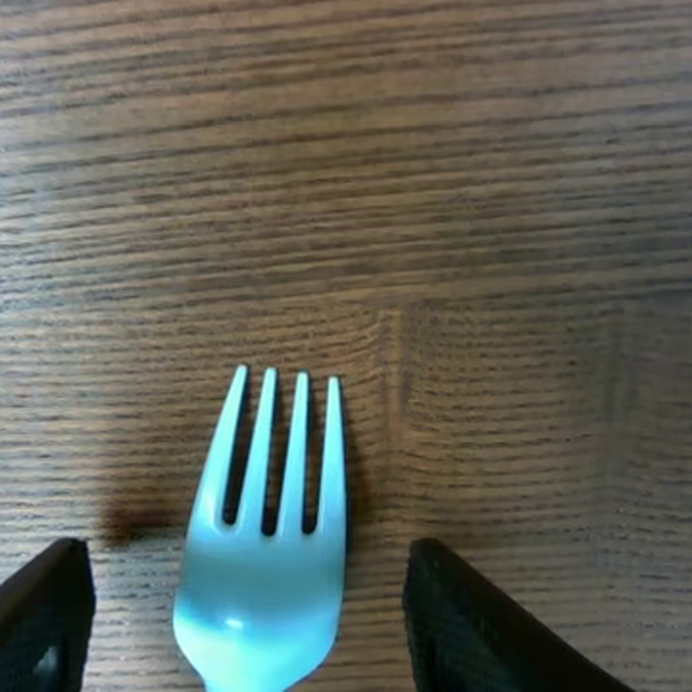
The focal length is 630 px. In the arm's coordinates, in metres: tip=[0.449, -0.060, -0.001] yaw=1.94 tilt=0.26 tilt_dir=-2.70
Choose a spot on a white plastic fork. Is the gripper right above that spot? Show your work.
White plastic fork: pixel (260, 593)
Where the gripper would land: (248, 568)
Gap right in the picture ≈ 0.002 m
Gap up in the picture ≈ -0.004 m
Picture right, in the arm's axes = (cos(yaw), sin(yaw)) = (cos(1.94), sin(1.94)) = (-0.361, 0.933)
Picture up, in the arm's axes = (-sin(yaw), cos(yaw)) = (-0.933, -0.361)
Move = gap right × picture right + gap up × picture up = 0.002 × (-0.361, 0.933) + (-0.004) × (-0.933, -0.361) = (0.003, 0.003) m
Target = tip + move = (0.449, -0.060) + (0.003, 0.003) = (0.452, -0.057) m
Length of the move = √(0.003² + 0.003²) = 0.004 m
Lined up (within 0.02 m)? 0.004 < 0.02, so yes
